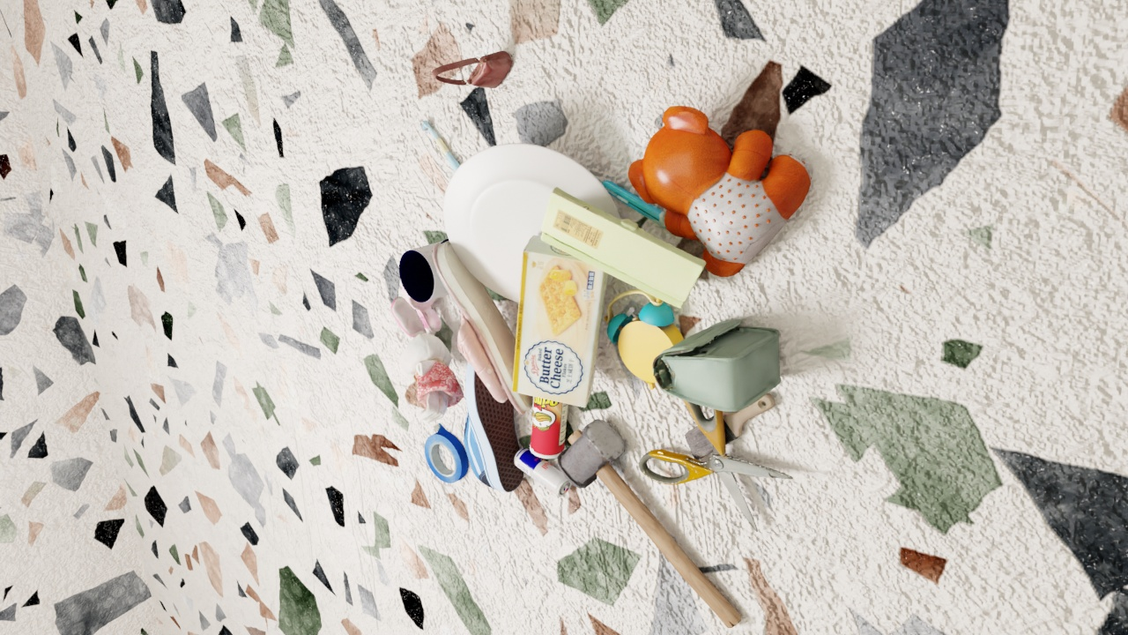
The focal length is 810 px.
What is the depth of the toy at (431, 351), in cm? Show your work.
Edges: (399, 296), (436, 419)
Physical size across the line of sight ≈ 19.8 cm
Apparent size = √((436 − 399)² + (419 − 296)²) = 128 px
Distance from the camera = focal length × physical size ÷ apparent size = 810 × 19.8 ÷ 128 = 125.3 cm
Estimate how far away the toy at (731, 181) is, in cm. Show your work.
Edges: (663, 115), (782, 227)
Physical size across the line of sight ≈ 17.8 cm
Apparent size = √((782 − 663)² + (227 − 115)²) = 163 px
Distance from the camera = focal length × physical size ÷ apparent size = 810 × 17.8 ÷ 163 = 88.5 cm
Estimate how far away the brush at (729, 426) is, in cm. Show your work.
Edges: (687, 444), (775, 403)
Physical size across the line of sight ≈ 11.8 cm
Apparent size = √((775 − 687)² + (444 − 403)²) = 97 px
Distance from the camera = focal length × physical size ÷ apparent size = 810 × 11.8 ÷ 97 = 98.5 cm
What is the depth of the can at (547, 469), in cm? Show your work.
Edges: (515, 453), (569, 488)
Physical size across the line of sight ≈ 9.8 cm
Apparent size = √((569 − 515)² + (488 − 453)²) = 64 px
Distance from the camera = focal length × physical size ÷ apparent size = 810 × 9.8 ÷ 64 = 124.0 cm
